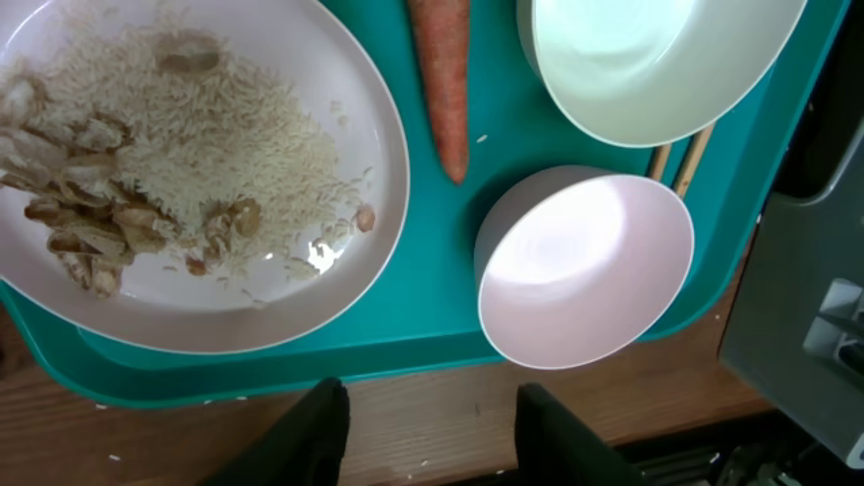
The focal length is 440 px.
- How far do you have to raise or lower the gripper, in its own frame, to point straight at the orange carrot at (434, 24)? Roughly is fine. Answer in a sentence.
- The up/down offset of the orange carrot at (434, 24) from the tool axis, in gripper coordinates, is 7 cm up.
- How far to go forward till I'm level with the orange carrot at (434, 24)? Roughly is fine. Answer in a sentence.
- The fingertips would come level with the orange carrot at (434, 24) after a forward move of 12 cm.
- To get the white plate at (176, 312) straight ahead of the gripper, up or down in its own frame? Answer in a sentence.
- For pointing at the white plate at (176, 312), the required vertical shift in the gripper's own frame is down.
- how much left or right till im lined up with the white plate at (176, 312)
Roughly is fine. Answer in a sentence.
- To be in line with the white plate at (176, 312), the fingertips should slide 14 cm left.
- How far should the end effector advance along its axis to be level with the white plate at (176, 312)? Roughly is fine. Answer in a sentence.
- In the gripper's forward direction, the gap from the tips to the white plate at (176, 312) measures 12 cm.
